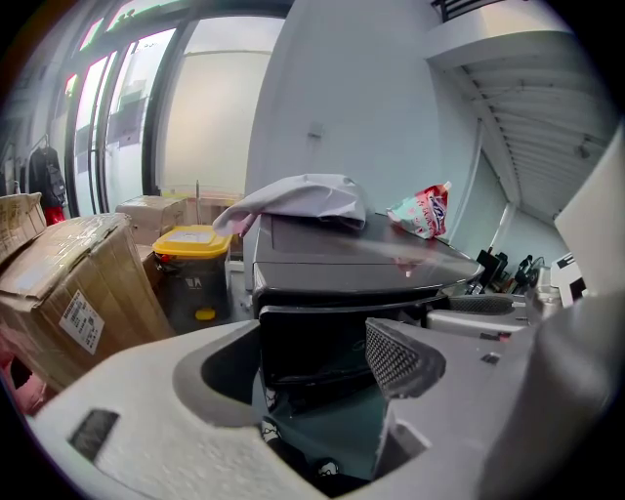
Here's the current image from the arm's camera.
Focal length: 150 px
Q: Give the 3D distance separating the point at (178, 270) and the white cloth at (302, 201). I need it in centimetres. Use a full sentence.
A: A string stretched from the point at (178, 270) to the white cloth at (302, 201) would measure 74.3 centimetres.
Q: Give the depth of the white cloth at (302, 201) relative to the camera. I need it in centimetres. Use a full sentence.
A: The range from the camera to the white cloth at (302, 201) is 24.7 centimetres.
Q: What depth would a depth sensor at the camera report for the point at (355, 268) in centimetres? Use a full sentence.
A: In this image, the depth of the point at (355, 268) is roughly 15.1 centimetres.
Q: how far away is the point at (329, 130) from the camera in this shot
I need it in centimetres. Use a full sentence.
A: Along the camera's viewing axis, the point at (329, 130) is 77.2 centimetres out.
